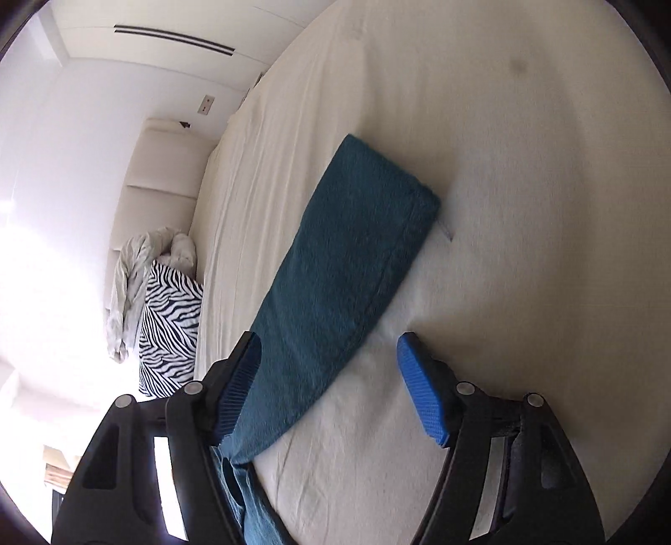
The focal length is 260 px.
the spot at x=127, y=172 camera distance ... 1.260 m
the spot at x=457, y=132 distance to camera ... 0.121 m
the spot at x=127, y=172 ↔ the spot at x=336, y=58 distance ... 1.804 m
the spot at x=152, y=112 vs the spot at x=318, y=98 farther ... the spot at x=152, y=112
